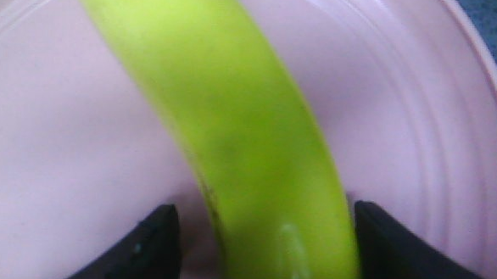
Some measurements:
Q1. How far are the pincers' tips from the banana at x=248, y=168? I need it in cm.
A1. 3.6 cm

